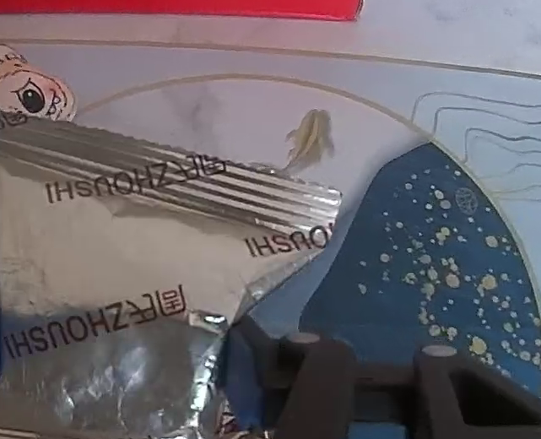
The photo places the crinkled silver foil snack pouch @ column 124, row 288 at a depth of thirteen centimetres.
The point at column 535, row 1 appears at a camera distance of thirty-six centimetres.
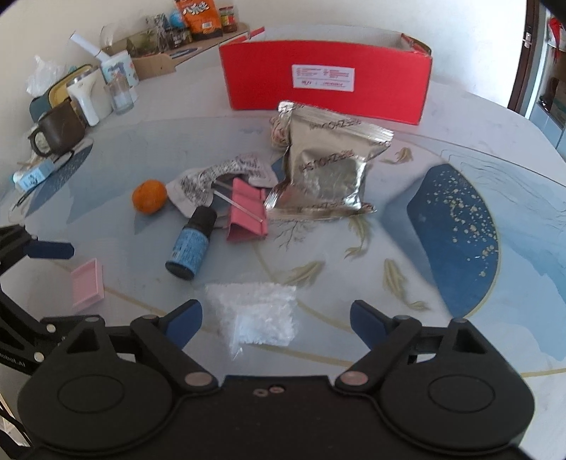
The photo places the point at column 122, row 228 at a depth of twenty-four centimetres.
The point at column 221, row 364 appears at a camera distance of fifteen centimetres.
